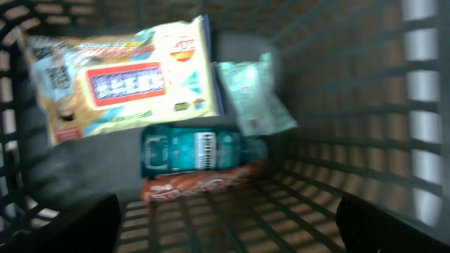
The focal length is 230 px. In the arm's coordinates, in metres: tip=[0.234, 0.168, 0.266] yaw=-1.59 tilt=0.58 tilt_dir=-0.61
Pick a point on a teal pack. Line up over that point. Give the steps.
Teal pack: at (181, 150)
Spot straight below the gripper: (168, 155)
Error right in the picture ≈ 0.017 m
Error up in the picture ≈ 0.006 m
Picture right, in the arm's axes = (cos(yaw), sin(yaw)) = (cos(-1.59), sin(-1.59)) = (-0.019, -1.000)
Picture up, in the arm's axes = (-sin(yaw), cos(yaw)) = (1.000, -0.019)
Move = error right * picture right + error up * picture up = 0.017 * (-0.019, -1.000) + 0.006 * (1.000, -0.019) = (0.006, -0.017) m
Target = tip + move = (0.234, 0.168) + (0.006, -0.017) = (0.240, 0.151) m
Length of the move = sqrt(0.006^2 + (-0.017)^2) = 0.018 m
Lined up before moving (within 0.02 m)? 0.018 < 0.02, so yes
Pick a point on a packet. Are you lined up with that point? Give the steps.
Packet: at (125, 81)
Spot straight below the gripper: (168, 155)
Error right in the picture ≈ -0.053 m
Error up in the picture ≈ 0.090 m
Picture right, in the arm's axes = (cos(yaw), sin(yaw)) = (cos(-1.59), sin(-1.59)) = (-0.019, -1.000)
Picture up, in the arm's axes = (-sin(yaw), cos(yaw)) = (1.000, -0.019)
Move = error right * picture right + error up * picture up = -0.053 * (-0.019, -1.000) + 0.090 * (1.000, -0.019) = (0.091, 0.051) m
Target = tip + move = (0.234, 0.168) + (0.091, 0.051) = (0.325, 0.219) m
Length of the move = sqrt(0.091^2 + 0.051^2) = 0.104 m
Lined up (within 0.02 m)? 0.104 >= 0.02, so no
